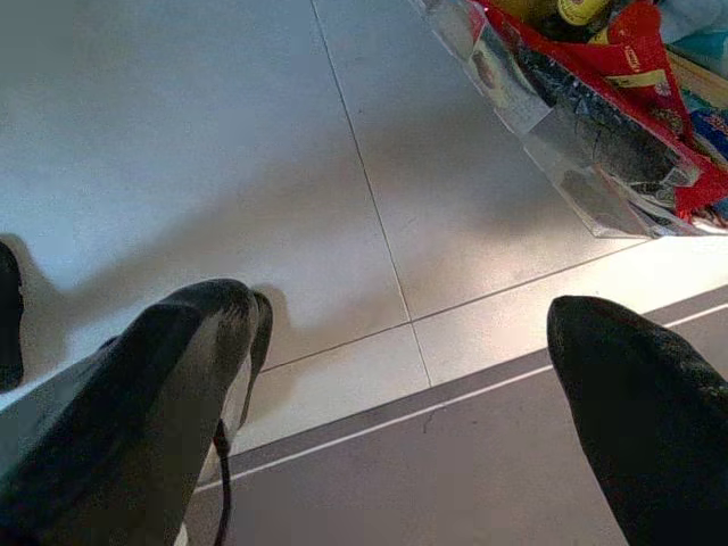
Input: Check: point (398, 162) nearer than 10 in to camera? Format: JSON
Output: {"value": false}
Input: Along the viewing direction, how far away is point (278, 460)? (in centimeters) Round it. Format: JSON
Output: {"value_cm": 62}
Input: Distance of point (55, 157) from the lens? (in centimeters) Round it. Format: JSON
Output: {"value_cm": 58}
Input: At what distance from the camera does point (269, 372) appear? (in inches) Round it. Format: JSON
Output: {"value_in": 25}
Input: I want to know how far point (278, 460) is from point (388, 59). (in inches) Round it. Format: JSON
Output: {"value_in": 22}
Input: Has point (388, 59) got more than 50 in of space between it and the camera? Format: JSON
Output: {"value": false}
